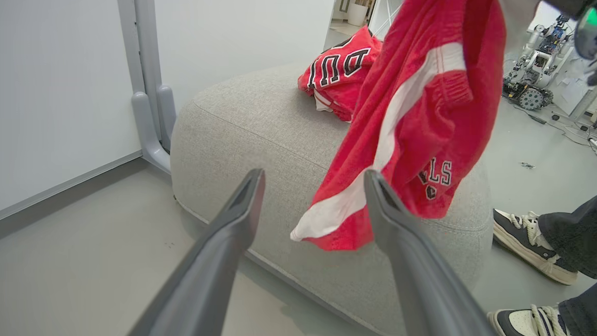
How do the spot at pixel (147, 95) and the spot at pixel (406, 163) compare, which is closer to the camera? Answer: The spot at pixel (406, 163)
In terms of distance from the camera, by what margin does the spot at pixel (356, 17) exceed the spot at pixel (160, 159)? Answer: 384.8 cm
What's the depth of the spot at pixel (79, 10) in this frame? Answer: 42.7 cm
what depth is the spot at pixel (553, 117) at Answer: 249.3 cm
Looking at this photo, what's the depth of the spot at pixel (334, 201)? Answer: 26.6 cm
